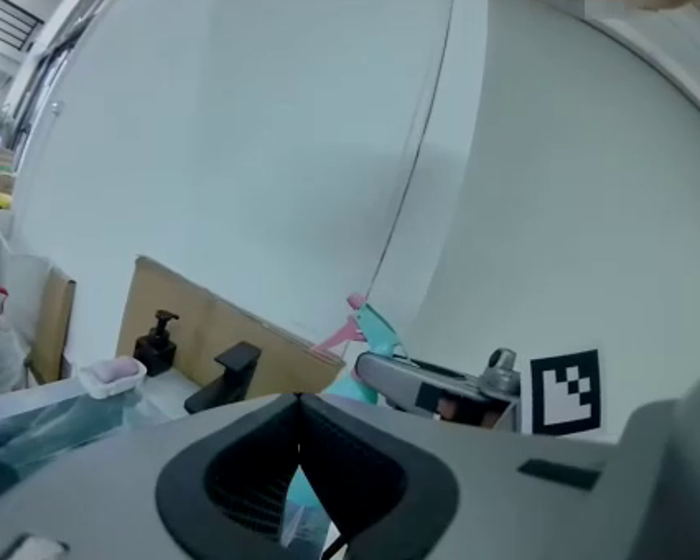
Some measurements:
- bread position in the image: bread not found
- pixel of the spray bottle: (379, 330)
